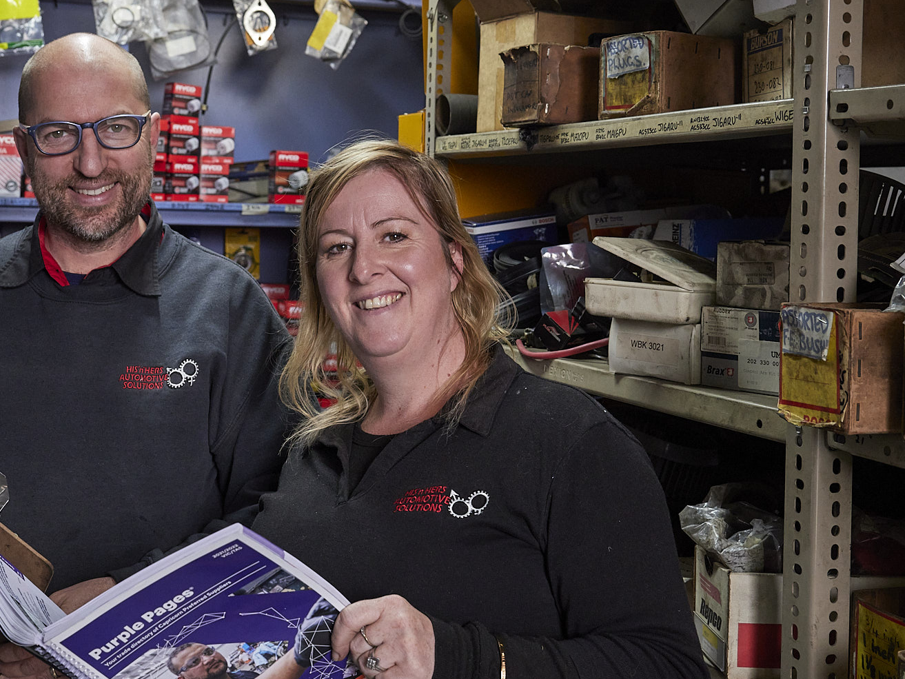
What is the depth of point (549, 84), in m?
1.98
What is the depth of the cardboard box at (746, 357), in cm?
169.8
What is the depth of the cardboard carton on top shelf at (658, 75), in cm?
177.8
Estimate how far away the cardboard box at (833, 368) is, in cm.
125.7
